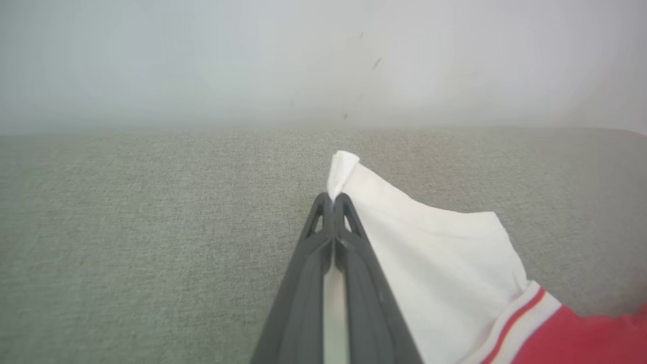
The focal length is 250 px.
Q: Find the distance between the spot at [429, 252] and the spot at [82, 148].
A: Approx. 24.7 cm.
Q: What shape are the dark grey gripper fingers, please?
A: long and tapered
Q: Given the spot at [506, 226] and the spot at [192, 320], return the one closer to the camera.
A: The spot at [192, 320].
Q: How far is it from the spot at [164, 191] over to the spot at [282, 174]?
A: Approx. 7.5 cm.
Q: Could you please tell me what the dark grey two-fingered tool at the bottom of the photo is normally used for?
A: gripping and holding things
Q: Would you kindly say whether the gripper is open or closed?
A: closed, on white fabric
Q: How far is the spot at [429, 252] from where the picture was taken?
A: Approx. 14.4 cm.
